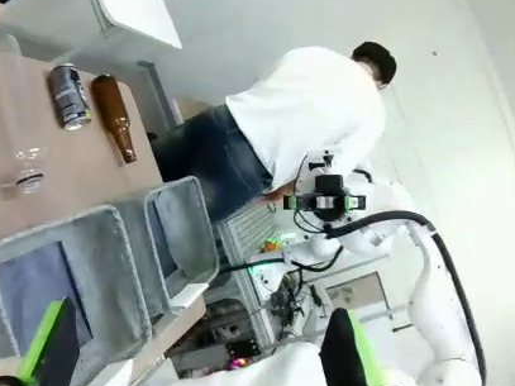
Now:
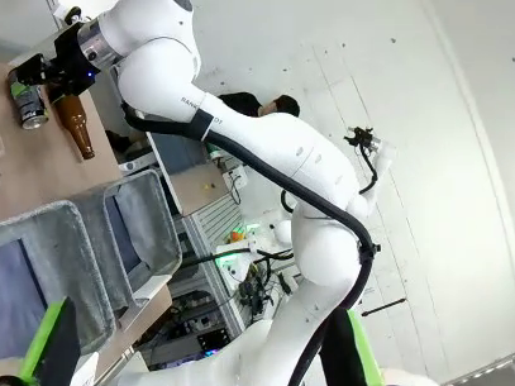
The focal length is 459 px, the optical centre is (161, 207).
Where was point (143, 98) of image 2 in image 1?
moved
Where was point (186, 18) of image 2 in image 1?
moved
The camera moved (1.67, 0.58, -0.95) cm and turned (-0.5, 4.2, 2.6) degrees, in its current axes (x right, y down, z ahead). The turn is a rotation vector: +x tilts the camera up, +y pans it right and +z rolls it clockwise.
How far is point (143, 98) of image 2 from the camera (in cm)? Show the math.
Match in image 1: it moved, so can't triangulate
Estimated depth ~ 60.7 cm
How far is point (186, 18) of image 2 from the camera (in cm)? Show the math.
Match in image 1: it moved, so can't triangulate
Estimated depth ~ 63.4 cm
